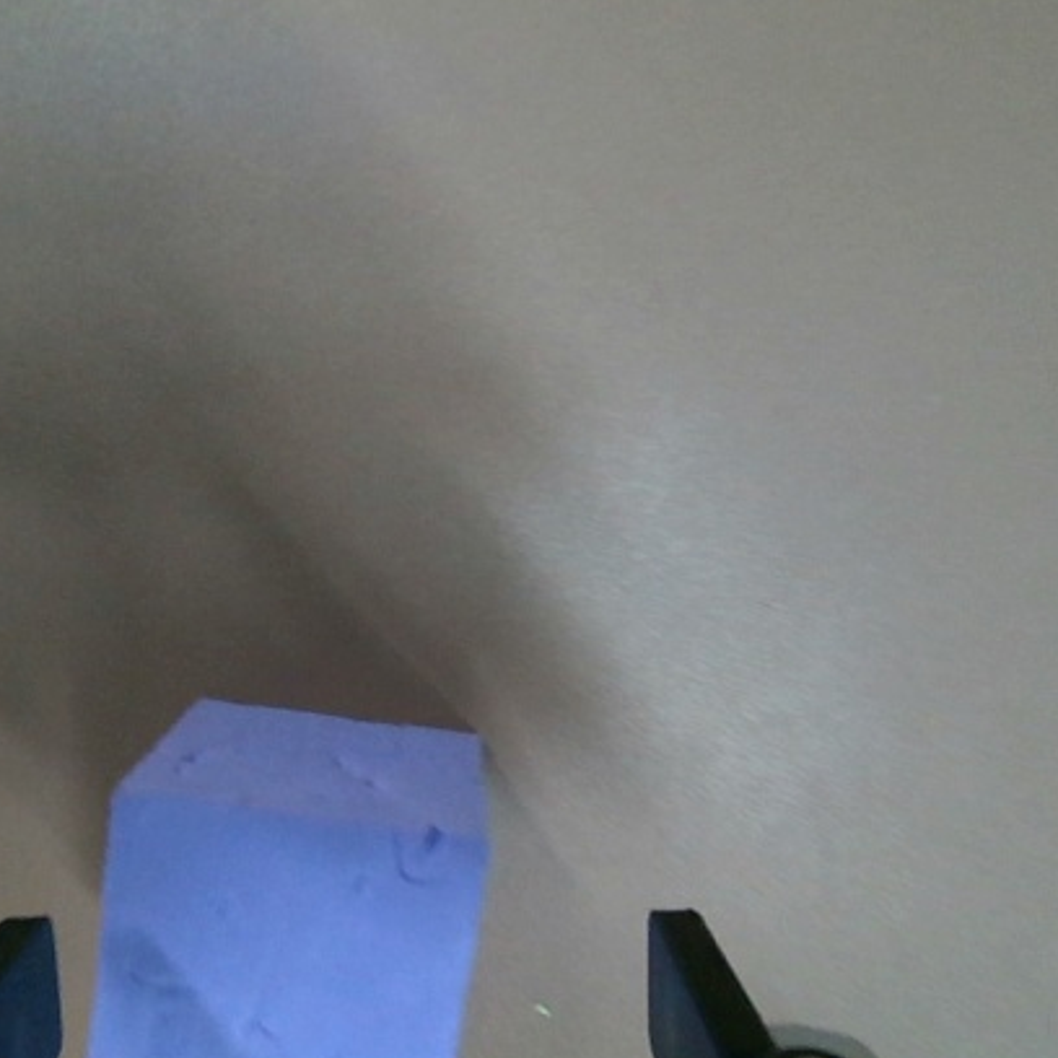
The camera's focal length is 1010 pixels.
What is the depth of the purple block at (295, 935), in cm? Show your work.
Actual size ≈ 5.9 cm
Edge pixels: (105, 912), (470, 958)
Size in pixels = sqrt((470 - 105)^2 + (958 - 912)^2) = 368 px
Depth = focal length * actual size / size in pixels = 1010 * 5.9 / 368 = 16.2 cm
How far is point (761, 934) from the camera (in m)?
0.221
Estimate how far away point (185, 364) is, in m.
0.209
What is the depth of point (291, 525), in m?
0.212
